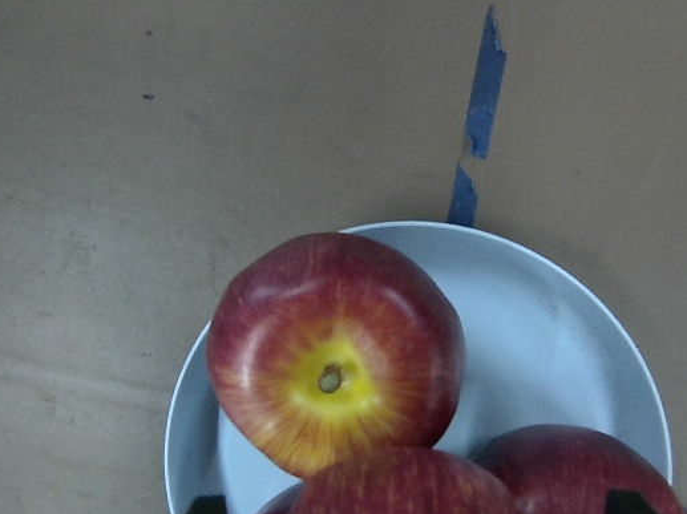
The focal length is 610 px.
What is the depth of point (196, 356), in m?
0.228
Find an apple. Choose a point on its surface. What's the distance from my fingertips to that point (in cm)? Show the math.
Where the fingertips would meet: at (413, 510), depth ≈ 16.0 cm
Apple: at (335, 340), depth ≈ 17.0 cm
Ahead = object depth - fingertip depth = 17.0 - 16.0 = 1.0 cm
Right of the fingertips ≈ -2.1 cm
Down from the fingertips ≈ -4.3 cm
Total distance = sqrt(ahead^2 + right^2 + down^2) = sqrt(1.0^2 + (-2.1)^2 + (-4.3)^2) = 4.9 cm
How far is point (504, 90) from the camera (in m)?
0.226
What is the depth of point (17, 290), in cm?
25.3
